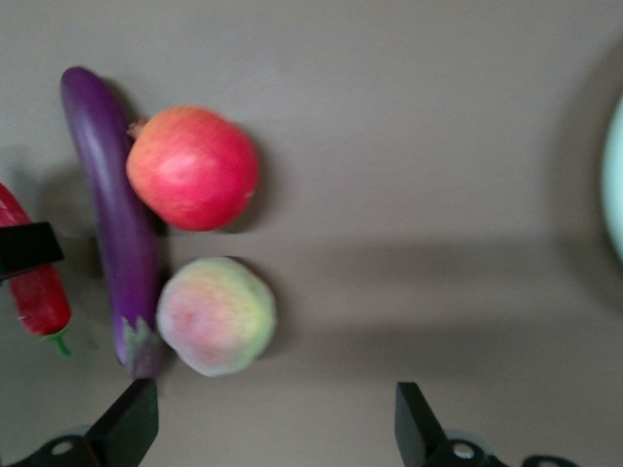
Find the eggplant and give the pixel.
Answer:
(116, 220)

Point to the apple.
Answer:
(193, 168)

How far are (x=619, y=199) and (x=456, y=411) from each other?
0.606 ft

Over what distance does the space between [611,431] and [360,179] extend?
0.26m

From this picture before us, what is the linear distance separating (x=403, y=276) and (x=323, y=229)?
0.223ft

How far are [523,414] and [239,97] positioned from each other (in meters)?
0.32

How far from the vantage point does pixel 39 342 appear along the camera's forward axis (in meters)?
0.34

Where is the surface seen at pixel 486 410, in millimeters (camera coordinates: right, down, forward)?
(132, 134, 304)

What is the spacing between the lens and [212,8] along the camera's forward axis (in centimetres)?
28.7

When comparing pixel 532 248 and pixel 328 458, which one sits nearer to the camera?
pixel 532 248

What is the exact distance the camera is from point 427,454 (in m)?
0.11

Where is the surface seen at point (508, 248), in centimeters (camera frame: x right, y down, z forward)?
(13.9, 1.0, 28.7)

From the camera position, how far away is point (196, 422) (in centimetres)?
33.0

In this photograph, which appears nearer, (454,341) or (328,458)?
(454,341)

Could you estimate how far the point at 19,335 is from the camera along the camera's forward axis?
1.104 ft

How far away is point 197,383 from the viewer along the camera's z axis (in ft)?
1.07

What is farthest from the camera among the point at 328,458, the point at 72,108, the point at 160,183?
the point at 328,458

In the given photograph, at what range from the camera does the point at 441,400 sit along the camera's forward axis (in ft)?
1.01

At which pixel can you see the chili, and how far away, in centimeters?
(42, 302), 26.7 centimeters

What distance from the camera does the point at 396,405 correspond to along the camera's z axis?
0.14 m
